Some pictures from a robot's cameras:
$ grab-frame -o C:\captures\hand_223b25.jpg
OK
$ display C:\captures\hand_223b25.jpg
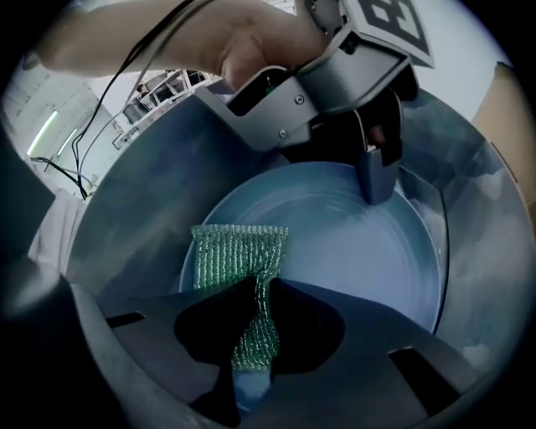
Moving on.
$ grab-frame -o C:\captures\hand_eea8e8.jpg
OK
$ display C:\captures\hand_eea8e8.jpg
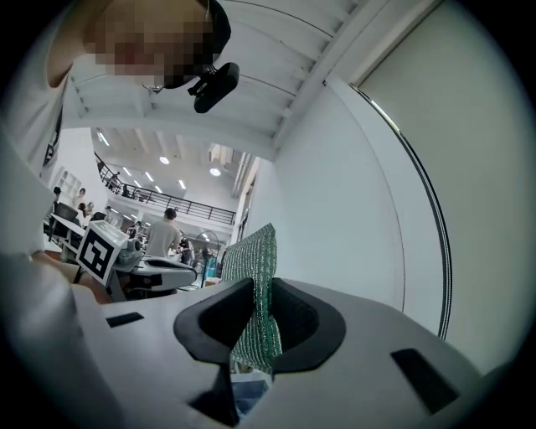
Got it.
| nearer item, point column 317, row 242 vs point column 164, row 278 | point column 164, row 278 |
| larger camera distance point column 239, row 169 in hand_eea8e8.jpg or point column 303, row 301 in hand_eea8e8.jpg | point column 239, row 169 in hand_eea8e8.jpg |
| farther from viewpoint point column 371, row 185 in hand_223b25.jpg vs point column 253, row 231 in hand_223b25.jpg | point column 253, row 231 in hand_223b25.jpg |
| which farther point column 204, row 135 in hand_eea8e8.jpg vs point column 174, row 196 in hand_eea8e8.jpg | point column 174, row 196 in hand_eea8e8.jpg |
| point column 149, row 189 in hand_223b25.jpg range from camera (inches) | 3.3 |
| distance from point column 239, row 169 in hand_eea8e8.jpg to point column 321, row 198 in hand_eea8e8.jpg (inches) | 196.9 |
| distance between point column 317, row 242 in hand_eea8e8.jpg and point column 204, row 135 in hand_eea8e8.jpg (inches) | 67.7 |
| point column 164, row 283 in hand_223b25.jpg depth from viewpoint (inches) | 4.2 |
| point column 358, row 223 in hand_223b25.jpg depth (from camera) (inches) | 4.6 |
